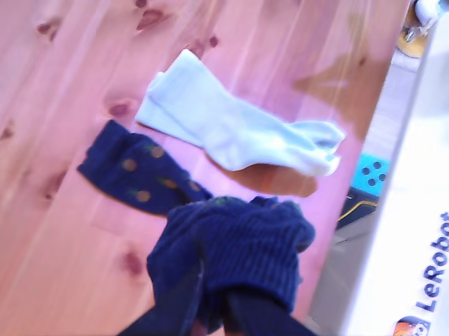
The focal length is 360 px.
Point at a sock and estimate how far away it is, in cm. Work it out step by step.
Location: (126, 164)
Endpoints: (129, 204), (164, 151)
Apparent span = sqrt((164 - 129)**2 + (204 - 151)**2) = 64 px
True span ~ 7.5 cm
Depth = focal length * true span / apparent span = 360 * 7.5 / 64 = 42.2 cm
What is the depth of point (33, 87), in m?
0.446
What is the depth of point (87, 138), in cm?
43.4
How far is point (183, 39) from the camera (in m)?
0.459
